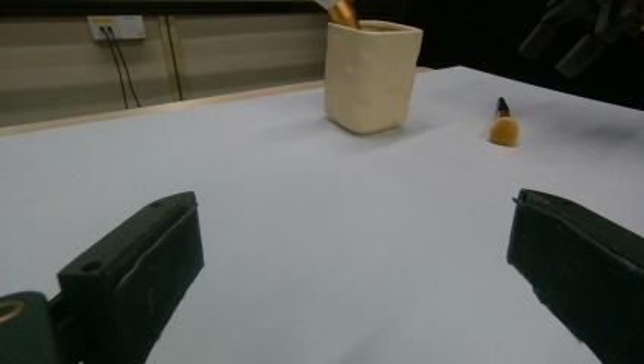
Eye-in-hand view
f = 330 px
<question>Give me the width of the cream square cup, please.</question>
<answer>10 centimetres.</answer>
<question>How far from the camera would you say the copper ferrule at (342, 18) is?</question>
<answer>34 centimetres.</answer>
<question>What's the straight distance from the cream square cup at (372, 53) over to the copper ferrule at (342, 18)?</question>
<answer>6 centimetres.</answer>
